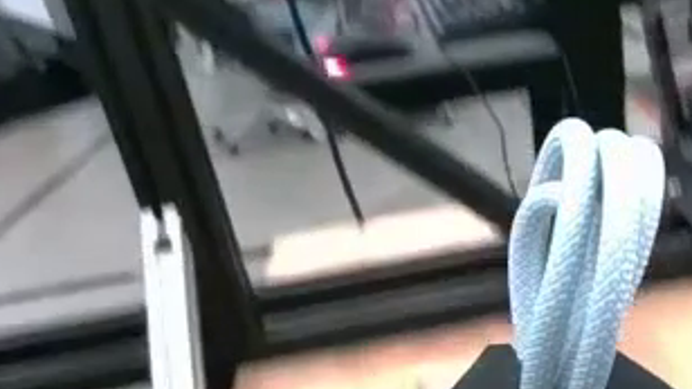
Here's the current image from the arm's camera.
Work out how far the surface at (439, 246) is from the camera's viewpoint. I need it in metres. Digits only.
0.498
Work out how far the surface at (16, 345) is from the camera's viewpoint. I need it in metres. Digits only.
0.500
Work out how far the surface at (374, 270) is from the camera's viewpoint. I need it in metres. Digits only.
0.487
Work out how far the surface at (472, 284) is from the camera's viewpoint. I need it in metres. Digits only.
0.443
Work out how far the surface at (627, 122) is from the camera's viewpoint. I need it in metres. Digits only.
0.846
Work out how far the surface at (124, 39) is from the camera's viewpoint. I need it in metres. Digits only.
0.376
